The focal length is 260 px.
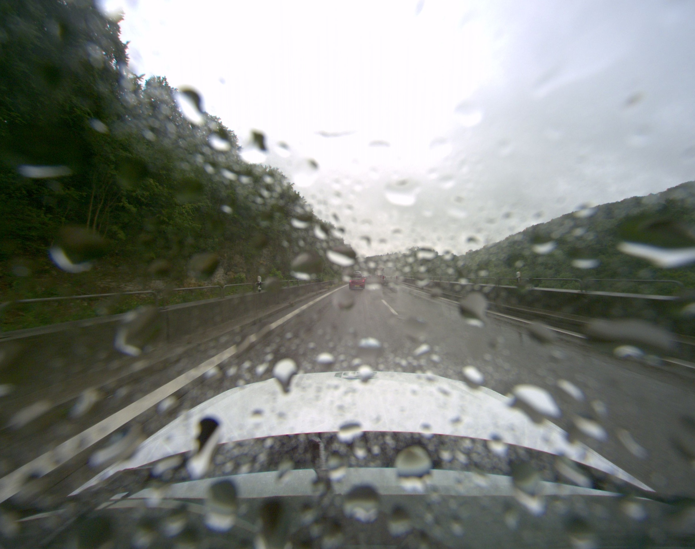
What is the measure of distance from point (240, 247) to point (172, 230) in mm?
6677

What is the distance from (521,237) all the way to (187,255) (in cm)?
2347

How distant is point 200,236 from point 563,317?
2756cm

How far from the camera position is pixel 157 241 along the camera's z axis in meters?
20.7

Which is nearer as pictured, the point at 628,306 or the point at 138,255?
the point at 628,306

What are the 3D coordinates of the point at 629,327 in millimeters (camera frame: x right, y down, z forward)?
(6522, 1274, 6109)

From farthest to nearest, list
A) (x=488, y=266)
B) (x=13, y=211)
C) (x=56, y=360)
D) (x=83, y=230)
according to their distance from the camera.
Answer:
(x=488, y=266), (x=83, y=230), (x=13, y=211), (x=56, y=360)

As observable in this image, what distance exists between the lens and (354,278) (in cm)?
2698

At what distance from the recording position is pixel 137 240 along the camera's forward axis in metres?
21.6

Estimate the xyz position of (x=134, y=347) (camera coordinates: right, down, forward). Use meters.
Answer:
(-3.82, 1.29, 4.55)

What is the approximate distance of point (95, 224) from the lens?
58.8ft

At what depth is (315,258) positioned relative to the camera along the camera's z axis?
153 ft

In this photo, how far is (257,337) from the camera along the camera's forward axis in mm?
6480

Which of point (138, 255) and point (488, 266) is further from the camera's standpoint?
point (488, 266)

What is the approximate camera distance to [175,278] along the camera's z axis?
2105cm

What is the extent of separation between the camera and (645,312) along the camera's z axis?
6.17 m

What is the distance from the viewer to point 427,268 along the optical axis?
2541 inches

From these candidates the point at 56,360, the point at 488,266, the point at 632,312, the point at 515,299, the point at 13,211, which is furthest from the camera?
the point at 488,266

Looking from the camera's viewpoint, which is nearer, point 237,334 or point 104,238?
point 237,334

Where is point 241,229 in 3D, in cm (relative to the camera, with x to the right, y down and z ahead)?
(-1183, -457, 2770)

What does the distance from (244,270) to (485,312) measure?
23.5 metres

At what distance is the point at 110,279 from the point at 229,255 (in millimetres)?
9772

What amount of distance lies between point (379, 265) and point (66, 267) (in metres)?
56.0
